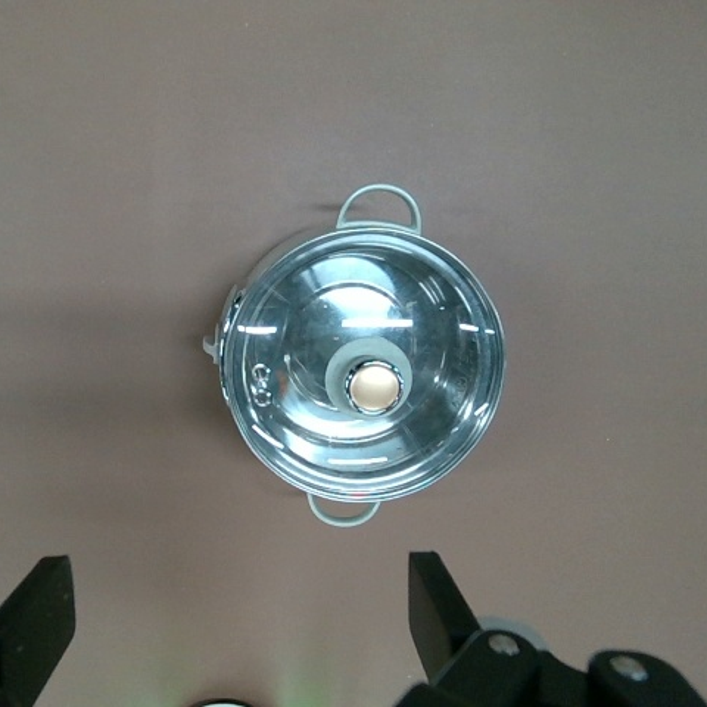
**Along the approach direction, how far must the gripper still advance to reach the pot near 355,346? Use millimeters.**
299 mm

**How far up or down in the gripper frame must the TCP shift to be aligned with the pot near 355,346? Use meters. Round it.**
0.03 m up

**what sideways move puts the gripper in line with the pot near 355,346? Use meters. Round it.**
0.07 m right

